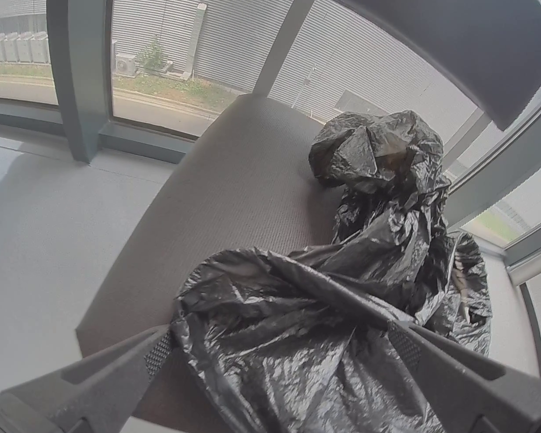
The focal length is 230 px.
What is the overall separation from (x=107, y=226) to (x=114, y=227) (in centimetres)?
1.9

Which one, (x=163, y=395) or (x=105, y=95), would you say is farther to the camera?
(x=105, y=95)

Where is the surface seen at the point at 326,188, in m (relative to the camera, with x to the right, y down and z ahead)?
(0.060, -0.030, 0.237)

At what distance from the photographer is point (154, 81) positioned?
1.931ft

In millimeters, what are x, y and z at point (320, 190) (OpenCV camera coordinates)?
(52, -27, 232)

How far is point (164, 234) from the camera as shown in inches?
5.73

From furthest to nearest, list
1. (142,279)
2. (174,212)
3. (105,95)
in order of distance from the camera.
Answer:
1. (105,95)
2. (174,212)
3. (142,279)

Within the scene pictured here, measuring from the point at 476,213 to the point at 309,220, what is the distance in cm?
105.7

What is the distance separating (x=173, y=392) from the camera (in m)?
0.098

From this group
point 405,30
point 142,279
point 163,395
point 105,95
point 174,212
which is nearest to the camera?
point 163,395

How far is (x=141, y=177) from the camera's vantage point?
2.111ft

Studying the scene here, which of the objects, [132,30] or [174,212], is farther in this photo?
[132,30]

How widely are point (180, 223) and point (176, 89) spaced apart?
655 mm

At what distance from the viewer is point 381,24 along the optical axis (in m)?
0.197

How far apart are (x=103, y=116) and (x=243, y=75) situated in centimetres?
46.9

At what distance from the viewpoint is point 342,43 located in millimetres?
608

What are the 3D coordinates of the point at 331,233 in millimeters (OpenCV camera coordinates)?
(55, 16, 202)

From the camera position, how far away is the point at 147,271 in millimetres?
127

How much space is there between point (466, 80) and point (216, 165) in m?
0.336

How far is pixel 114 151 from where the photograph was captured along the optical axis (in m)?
0.641

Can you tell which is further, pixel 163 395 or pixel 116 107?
pixel 116 107

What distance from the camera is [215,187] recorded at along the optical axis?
0.607 ft

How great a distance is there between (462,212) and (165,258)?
1179mm
